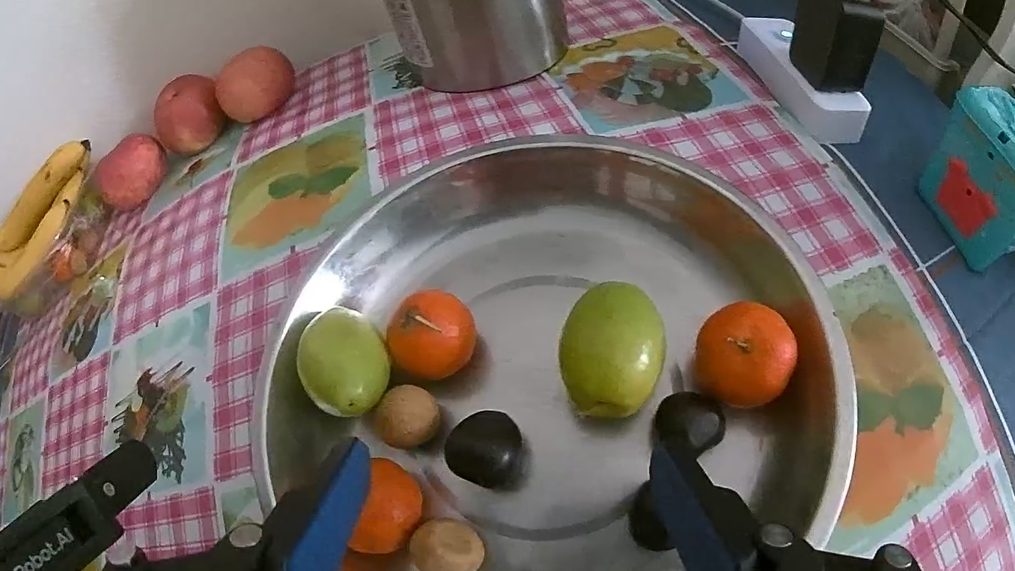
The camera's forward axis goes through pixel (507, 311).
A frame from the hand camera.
### Output the position of the black adapter relative to the camera: x, y, z in meters, axes x right, y down, z forward.
[0.178, -0.159, 0.158]

